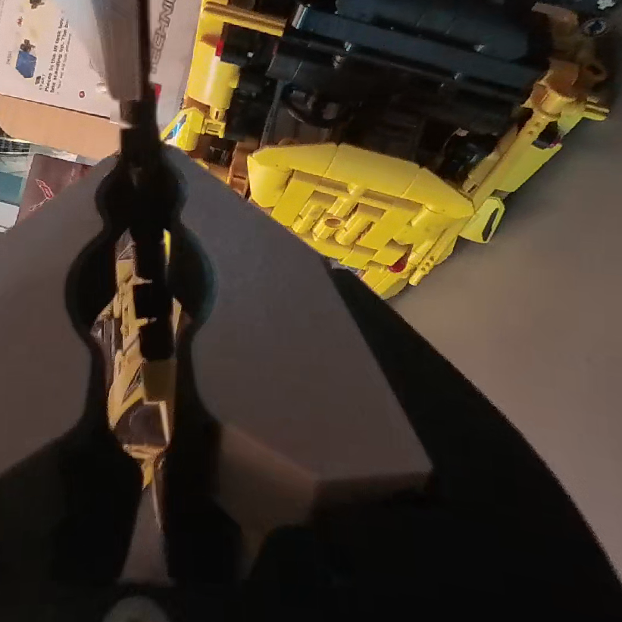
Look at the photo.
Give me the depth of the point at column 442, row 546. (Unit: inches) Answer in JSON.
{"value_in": 2.8}
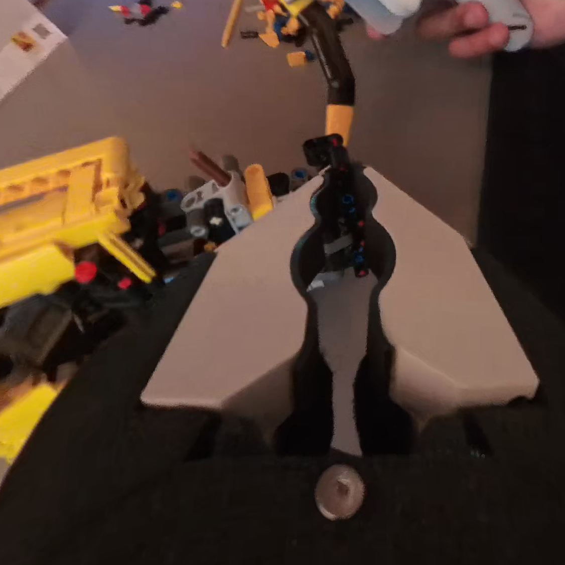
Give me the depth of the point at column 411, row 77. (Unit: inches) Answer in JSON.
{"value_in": 11.0}
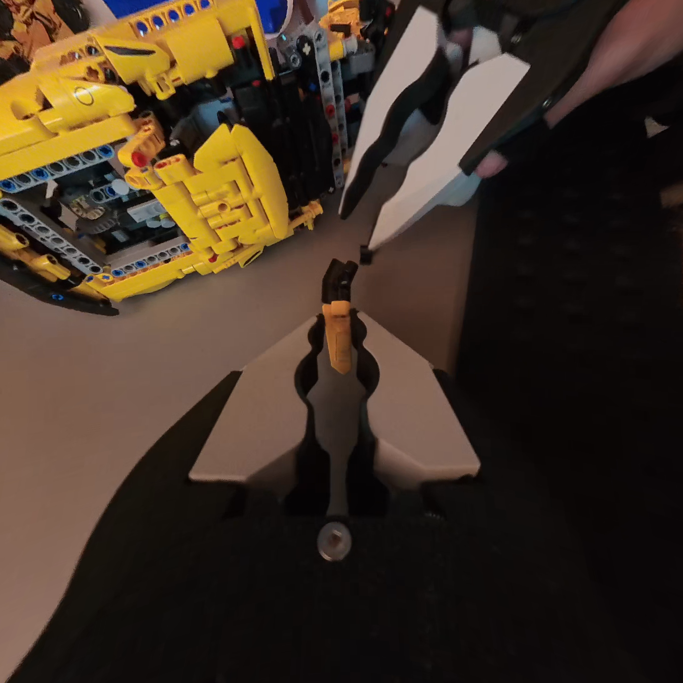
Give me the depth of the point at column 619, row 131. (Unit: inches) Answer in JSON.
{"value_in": 7.7}
